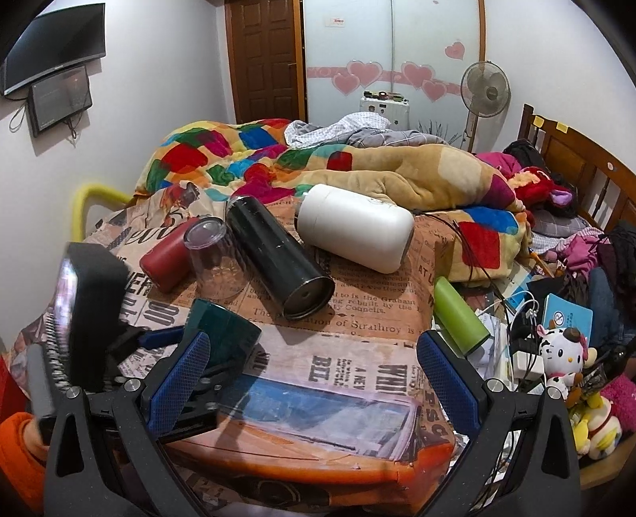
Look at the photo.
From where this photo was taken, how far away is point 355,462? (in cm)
15.9 centimeters
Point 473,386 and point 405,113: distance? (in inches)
72.2 inches
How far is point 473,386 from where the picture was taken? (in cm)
6.7 centimeters
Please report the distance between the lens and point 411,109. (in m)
1.682 meters
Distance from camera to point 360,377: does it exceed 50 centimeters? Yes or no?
No
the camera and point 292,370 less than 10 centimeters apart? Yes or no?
No
